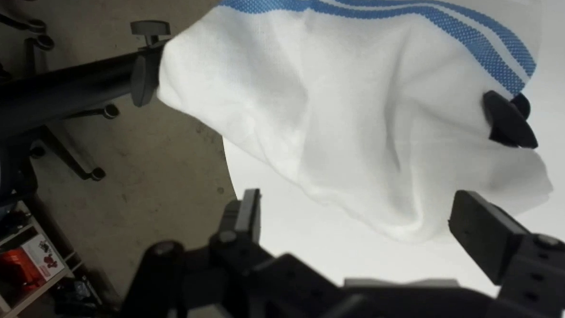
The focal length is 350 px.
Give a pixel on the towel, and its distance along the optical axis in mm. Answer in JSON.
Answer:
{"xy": [345, 94], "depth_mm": 180}

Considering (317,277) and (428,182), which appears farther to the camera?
(428,182)

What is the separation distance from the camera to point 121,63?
0.813ft

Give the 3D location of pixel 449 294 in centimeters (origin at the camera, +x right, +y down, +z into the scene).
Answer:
(4.5, 3.6, 9.3)

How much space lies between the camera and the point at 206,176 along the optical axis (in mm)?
1391

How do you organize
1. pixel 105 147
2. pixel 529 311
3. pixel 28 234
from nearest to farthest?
1. pixel 529 311
2. pixel 105 147
3. pixel 28 234

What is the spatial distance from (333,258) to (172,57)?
0.521 metres

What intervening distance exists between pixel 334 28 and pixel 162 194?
4.804 feet

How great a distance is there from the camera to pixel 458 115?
0.179m

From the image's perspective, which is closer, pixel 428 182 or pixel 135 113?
pixel 428 182

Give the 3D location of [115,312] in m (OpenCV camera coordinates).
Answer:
(-0.897, 0.831, 1.902)

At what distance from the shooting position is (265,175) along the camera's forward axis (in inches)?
23.67

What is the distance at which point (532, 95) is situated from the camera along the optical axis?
38.6 cm

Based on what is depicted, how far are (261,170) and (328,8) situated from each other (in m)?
0.429

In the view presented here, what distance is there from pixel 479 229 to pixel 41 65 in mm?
1889

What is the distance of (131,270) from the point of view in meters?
1.836

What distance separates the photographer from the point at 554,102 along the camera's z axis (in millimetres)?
380

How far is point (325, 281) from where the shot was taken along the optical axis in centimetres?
8.9
